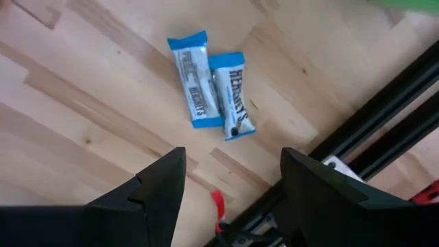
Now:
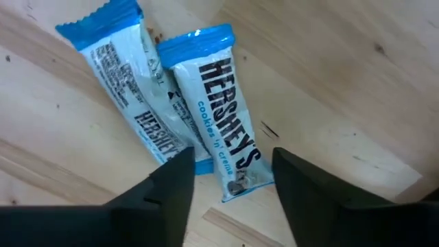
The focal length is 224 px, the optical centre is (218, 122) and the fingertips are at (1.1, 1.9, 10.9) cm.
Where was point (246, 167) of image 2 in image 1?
[241, 121]
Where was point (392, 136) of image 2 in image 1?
[308, 112]
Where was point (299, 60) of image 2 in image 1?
[270, 72]
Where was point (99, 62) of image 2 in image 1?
[181, 59]
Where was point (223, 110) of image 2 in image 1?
[236, 92]
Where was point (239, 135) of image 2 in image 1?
[240, 105]
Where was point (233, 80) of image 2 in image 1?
[241, 79]
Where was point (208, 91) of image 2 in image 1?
[232, 83]
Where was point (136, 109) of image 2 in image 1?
[191, 84]
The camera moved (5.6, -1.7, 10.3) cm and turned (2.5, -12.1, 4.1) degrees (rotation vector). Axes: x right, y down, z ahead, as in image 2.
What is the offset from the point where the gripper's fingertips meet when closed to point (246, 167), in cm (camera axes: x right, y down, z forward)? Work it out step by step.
In image 1: (241, 121)
Lens distortion: small
Corrected for the turn = (241, 121) rotated by (-2.5, 12.1, -4.1) degrees = (291, 128)
Disparity in x = 291 − 246 = 45 px
Pixels from centre = 291 − 218 = 73 px
Depth = (focal length × move right − pixels from centre × move ahead) ÷ disparity = (224 × 5.6 − 73 × 10.3) ÷ 45 = (1254.4 − 751.9) ÷ 45 = 502.5 ÷ 45 = 11.2 cm
Right of the camera = (x − centre x) × depth ÷ focal length = (246 − 218) × 11.2 ÷ 224 = 1.4 cm
Down from the camera = (y − centre y) × depth ÷ focal length = (167 − 122) × 11.2 ÷ 224 = 2.2 cm
From the fingertips = (right, down, depth) − fingertips = (1.4, 2.2, 11.2) − (1.1, 1.9, 10.9) = (0.3, 0.3, 0.3) cm
Would closing now pinch that exact spot? yes
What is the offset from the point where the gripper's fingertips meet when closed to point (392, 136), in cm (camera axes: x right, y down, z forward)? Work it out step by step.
In image 1: (308, 112)
Lens distortion: small
Corrected for the turn = (308, 112) rotated by (-2.5, 12.1, -4.1) degrees = (368, 112)
Disparity in x = 368 − 392 = -24 px
Pixels from centre = 368 − 218 = 150 px
Depth = (focal length × move right − pixels from centre × move ahead) ÷ disparity = (224 × 5.6 − 150 × 10.3) ÷ (-24) = (1254.4 − 1545) ÷ (-24) = -290.6 ÷ (-24) = 12.1 cm
Right of the camera = (x − centre x) × depth ÷ focal length = (392 − 218) × 12.1 ÷ 224 = 9.4 cm
Down from the camera = (y − centre y) × depth ÷ focal length = (136 − 122) × 12.1 ÷ 224 = 0.8 cm
From the fingertips = (right, down, depth) − fingertips = (9.4, 0.8, 12.1) − (1.1, 1.9, 10.9) = (8.3, -1.1, 1.2) cm
Would closing now pinch that exact spot? no
